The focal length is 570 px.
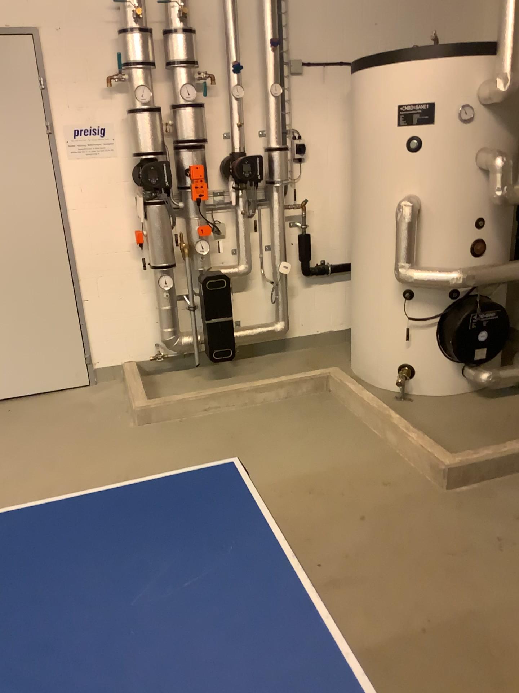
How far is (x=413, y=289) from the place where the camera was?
342 cm

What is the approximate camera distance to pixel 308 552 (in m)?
2.26

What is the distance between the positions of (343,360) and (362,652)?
8.28 ft

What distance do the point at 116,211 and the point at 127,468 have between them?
173 cm

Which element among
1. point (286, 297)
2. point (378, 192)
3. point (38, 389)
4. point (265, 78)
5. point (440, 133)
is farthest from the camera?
point (286, 297)

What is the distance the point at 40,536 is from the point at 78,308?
2.77 m

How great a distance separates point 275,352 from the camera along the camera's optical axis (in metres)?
4.28

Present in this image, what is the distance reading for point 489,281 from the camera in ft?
11.0

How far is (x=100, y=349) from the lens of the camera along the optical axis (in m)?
4.03

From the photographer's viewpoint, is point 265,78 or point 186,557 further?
point 265,78

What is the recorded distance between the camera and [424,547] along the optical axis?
227cm

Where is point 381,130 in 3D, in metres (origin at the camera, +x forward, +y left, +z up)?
(3.25, -0.70, 1.18)

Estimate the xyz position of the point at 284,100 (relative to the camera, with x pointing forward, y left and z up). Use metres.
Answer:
(3.82, -0.17, 1.59)

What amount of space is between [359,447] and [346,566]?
922mm

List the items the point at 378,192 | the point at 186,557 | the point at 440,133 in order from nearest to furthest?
1. the point at 186,557
2. the point at 440,133
3. the point at 378,192

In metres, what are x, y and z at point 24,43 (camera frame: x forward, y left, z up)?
(3.34, 1.36, 1.72)

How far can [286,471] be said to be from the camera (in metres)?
2.85

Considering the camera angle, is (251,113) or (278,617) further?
(251,113)

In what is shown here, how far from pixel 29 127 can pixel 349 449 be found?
2660 millimetres

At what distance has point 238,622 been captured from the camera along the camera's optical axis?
99 centimetres

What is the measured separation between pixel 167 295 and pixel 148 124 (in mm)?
1100

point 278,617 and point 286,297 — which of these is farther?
point 286,297

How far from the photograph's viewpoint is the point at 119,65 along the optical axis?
342 centimetres
